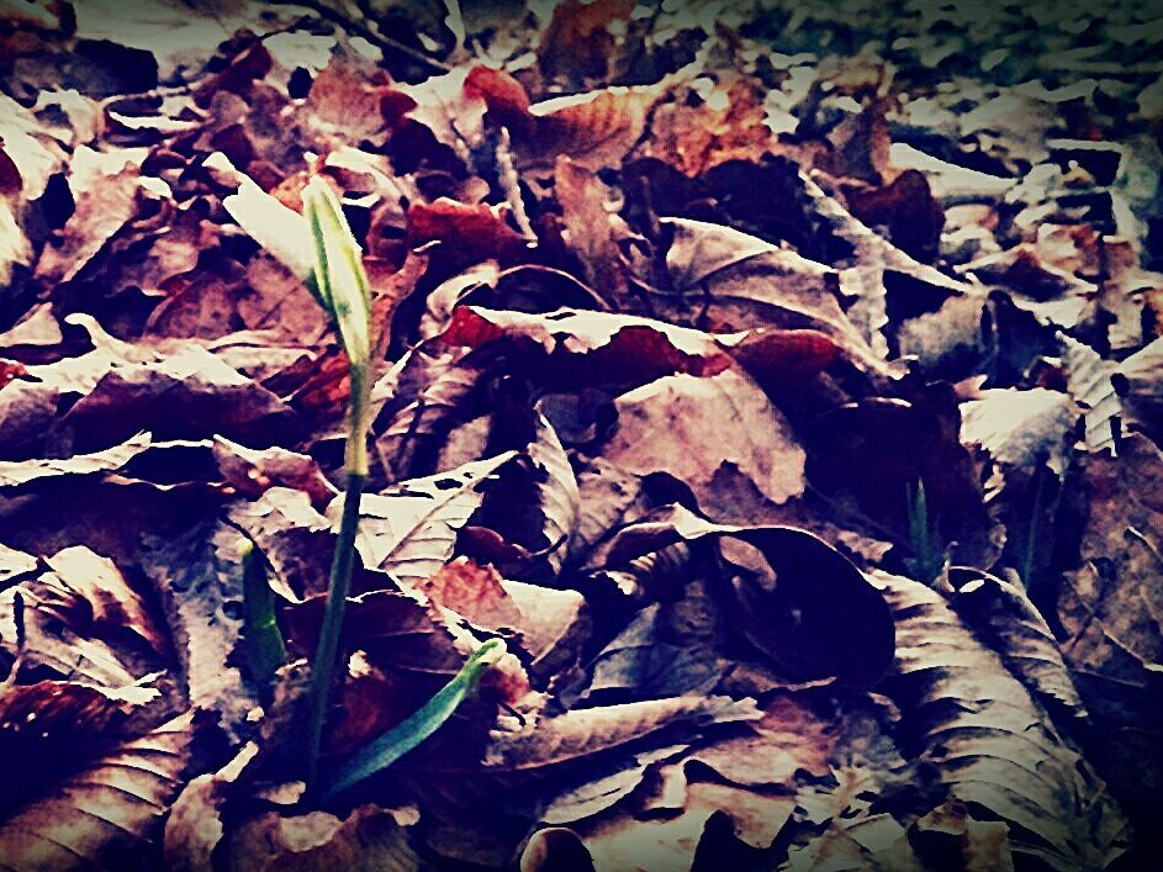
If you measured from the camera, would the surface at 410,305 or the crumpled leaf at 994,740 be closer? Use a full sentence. Comparing how far the surface at 410,305 and the crumpled leaf at 994,740 are from the camera, the nearer is the crumpled leaf at 994,740.
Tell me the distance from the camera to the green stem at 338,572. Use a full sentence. As far as I can tell, the green stem at 338,572 is 263 mm from the camera.
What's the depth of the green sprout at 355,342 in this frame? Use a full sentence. The camera is separated from the green sprout at 355,342 by 250 mm.
